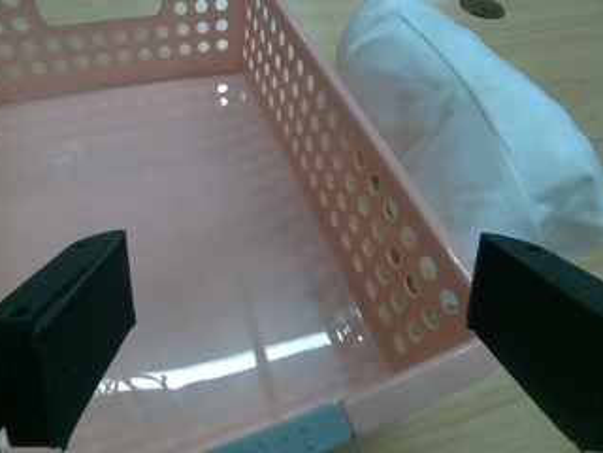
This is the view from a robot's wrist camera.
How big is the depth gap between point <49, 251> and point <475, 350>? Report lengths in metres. 0.086 meters
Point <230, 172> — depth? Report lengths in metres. 0.274 meters
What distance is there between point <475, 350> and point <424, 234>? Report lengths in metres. 0.048 meters
